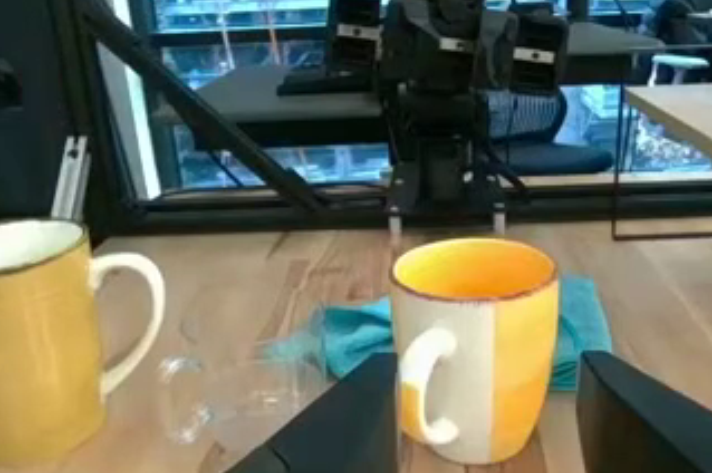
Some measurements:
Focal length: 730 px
From the camera's view, relative to the teal cloth seen at (353,326), the pale handle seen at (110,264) is on the left.
Moving the pale handle over to the orange glazed mug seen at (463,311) requires a horizontal shift in the frame to the right.
toward the orange glazed mug, the camera-relative depth direction for the teal cloth seen at (353,326): closer
